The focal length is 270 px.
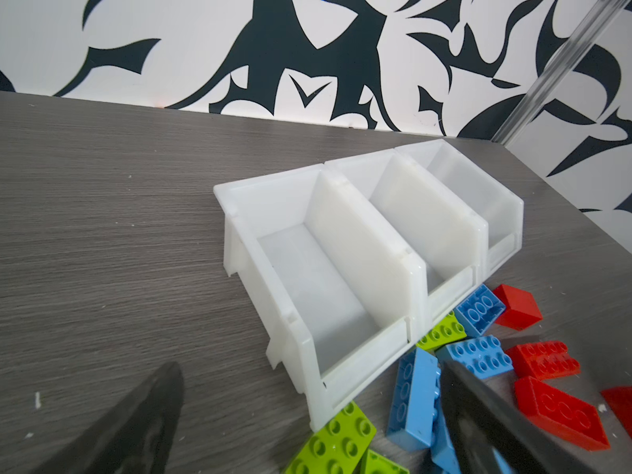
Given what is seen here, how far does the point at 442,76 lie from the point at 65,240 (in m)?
0.695

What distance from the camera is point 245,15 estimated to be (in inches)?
15.40

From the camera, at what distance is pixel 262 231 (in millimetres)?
295

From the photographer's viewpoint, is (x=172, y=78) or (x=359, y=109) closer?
(x=172, y=78)

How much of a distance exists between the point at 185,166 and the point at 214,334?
219 millimetres

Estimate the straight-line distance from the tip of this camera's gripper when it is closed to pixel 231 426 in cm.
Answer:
13.5

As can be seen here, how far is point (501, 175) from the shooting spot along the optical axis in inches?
23.53

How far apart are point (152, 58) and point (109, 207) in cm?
25.9

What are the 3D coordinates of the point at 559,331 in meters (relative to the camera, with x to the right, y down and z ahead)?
(0.299, 0.110, 0.341)

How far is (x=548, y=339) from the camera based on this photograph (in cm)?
32.9

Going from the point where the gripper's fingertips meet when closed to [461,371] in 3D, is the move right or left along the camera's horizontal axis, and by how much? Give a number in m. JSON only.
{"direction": "right", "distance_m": 0.050}

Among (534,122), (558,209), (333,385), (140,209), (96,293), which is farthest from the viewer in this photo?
(534,122)

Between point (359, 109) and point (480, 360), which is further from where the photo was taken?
point (359, 109)

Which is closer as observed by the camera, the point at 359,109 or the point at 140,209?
the point at 140,209

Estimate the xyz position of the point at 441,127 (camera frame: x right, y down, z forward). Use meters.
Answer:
(0.319, -0.262, 0.678)

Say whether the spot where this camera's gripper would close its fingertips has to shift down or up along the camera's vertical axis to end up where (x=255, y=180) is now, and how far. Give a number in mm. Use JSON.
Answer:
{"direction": "up", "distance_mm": 96}

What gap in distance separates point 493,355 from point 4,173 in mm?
524

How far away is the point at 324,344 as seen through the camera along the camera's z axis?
24.7 cm

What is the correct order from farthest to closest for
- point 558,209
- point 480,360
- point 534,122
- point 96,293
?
point 534,122 > point 558,209 > point 480,360 > point 96,293

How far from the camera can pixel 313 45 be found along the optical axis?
17.76 inches

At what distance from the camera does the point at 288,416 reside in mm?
205

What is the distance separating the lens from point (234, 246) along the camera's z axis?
0.725 ft

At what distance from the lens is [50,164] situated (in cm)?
28.3

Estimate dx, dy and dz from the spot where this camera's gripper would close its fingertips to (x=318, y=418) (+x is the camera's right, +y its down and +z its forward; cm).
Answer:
(0.5, 6.4, 8.3)

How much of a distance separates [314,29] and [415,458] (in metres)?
0.542

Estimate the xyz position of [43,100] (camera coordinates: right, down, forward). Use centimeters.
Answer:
(-37.1, -17.2, 34.0)

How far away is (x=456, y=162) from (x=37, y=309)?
1.630ft
